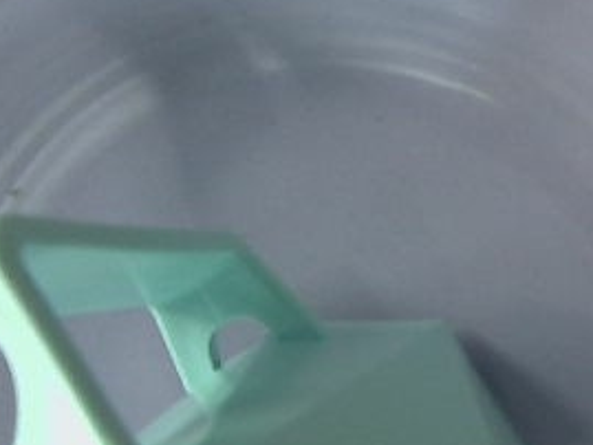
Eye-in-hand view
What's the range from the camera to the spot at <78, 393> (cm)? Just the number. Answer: 10.1
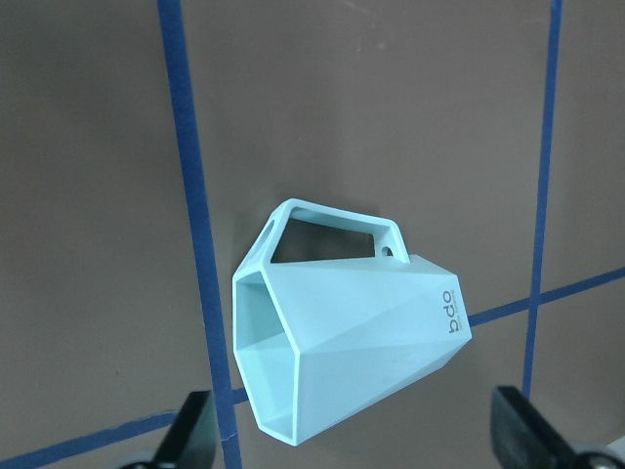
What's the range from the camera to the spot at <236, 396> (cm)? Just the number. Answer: 25.1
